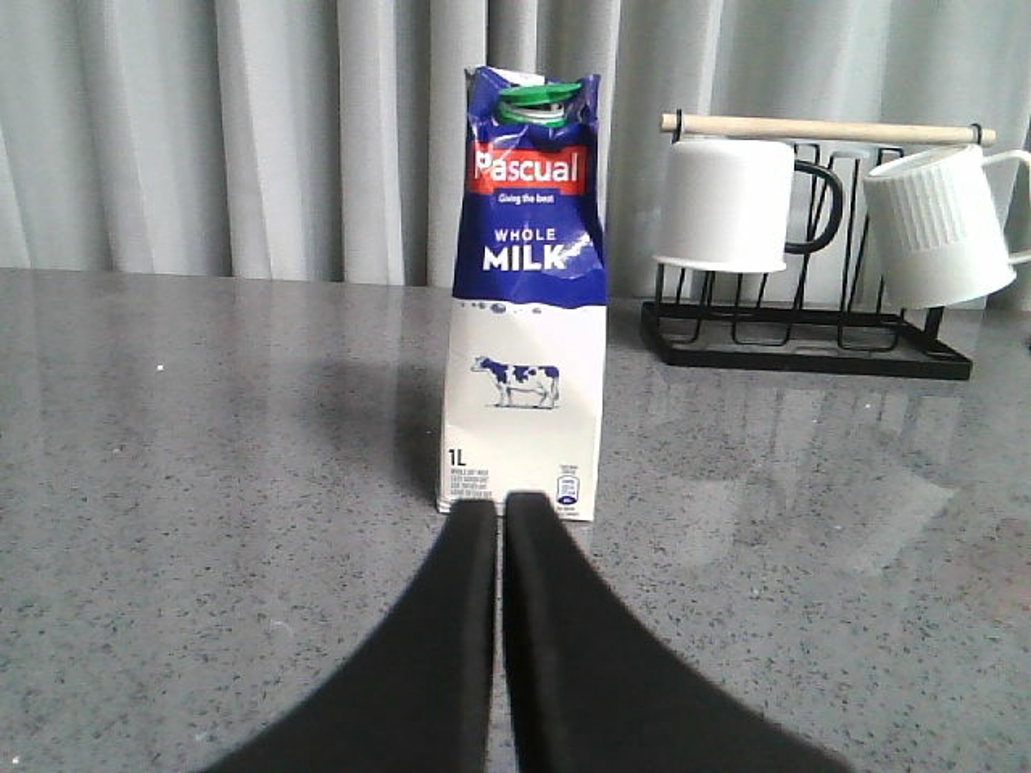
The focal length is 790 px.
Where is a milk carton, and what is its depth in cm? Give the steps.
Pixel: (527, 308)
Endpoints: (452, 289), (607, 298)
Span in the image = sqrt((607 - 452)^2 + (298 - 289)^2) = 155 px
Actual span ≈ 6.5 cm
Depth = focal length * actual span / span in the image = 790 * 6.5 / 155 = 33.1 cm
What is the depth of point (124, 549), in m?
0.330
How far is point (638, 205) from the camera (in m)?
0.757
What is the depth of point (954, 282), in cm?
54.2
